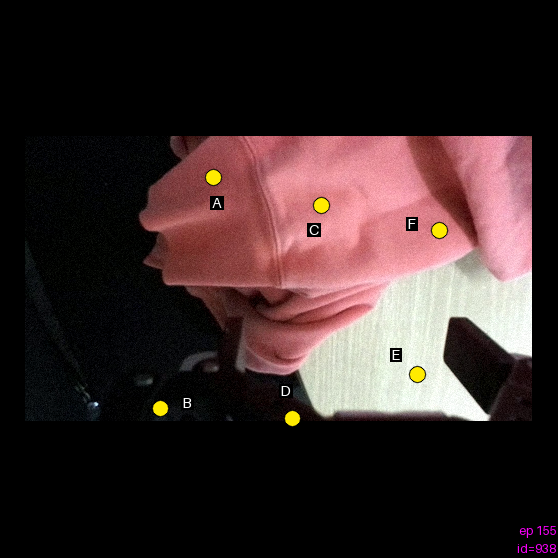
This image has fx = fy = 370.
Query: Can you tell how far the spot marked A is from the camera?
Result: 22.2 cm
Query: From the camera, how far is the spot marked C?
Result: 22.1 cm
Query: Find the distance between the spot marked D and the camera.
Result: 8.4 cm
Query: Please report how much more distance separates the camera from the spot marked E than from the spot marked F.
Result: 7.9 cm
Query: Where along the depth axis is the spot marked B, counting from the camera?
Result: 10.1 cm
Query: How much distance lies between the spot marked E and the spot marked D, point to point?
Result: 28.8 cm
